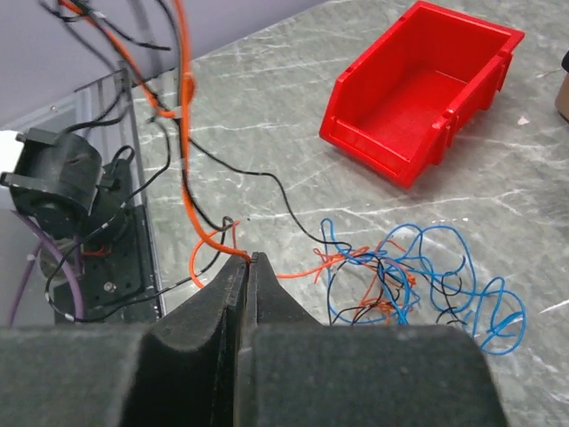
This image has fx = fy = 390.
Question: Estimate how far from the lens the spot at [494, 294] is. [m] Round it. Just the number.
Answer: 0.35

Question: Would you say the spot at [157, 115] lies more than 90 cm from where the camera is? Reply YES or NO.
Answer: NO

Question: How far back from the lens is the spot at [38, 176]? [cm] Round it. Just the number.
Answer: 34

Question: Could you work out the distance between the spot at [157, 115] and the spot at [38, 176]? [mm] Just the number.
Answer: 245

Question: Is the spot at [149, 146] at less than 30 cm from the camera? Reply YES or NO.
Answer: NO

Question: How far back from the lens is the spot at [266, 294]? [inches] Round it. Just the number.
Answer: 4

